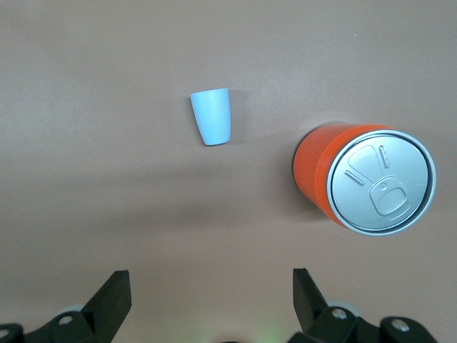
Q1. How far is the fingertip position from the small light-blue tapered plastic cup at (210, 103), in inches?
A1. Looks like 16.2 inches.

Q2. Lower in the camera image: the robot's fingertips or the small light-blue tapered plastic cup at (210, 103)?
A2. In the camera image, the robot's fingertips appear lower than the small light-blue tapered plastic cup at (210, 103).

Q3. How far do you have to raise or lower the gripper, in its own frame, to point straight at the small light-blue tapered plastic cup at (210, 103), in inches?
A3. You'd move 5.8 inches up.

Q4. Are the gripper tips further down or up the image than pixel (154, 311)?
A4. In the image, the gripper tips appear further up.

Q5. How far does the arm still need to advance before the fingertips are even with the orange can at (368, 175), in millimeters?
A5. Still 250 millimeters.

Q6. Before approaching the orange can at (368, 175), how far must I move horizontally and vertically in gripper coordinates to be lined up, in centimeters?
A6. Go 22.0 centimeters right and 2.7 centimeters up.

